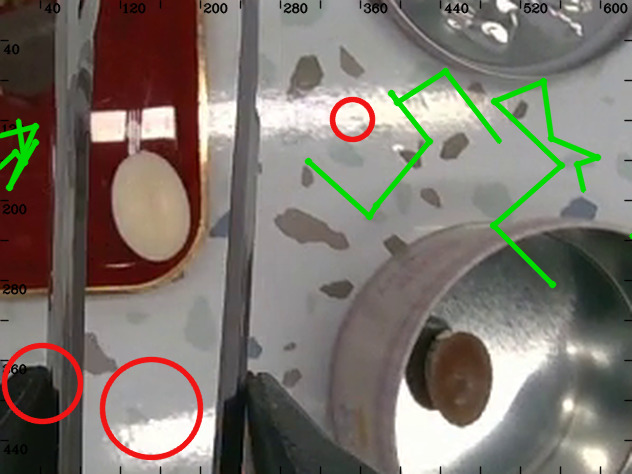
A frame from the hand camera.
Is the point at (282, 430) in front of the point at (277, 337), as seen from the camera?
Yes.

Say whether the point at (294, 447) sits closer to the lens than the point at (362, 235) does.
Yes.

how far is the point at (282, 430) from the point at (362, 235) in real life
Roughly 23.1 centimeters.

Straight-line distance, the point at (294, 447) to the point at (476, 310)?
Roughly 25.2 centimeters.

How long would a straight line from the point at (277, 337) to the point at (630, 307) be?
Roughly 14.4 centimeters.

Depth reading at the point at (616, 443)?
Roughly 36.1 centimeters.

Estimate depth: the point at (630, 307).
Roughly 35.4 centimeters.

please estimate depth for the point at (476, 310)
Roughly 34.5 centimeters.

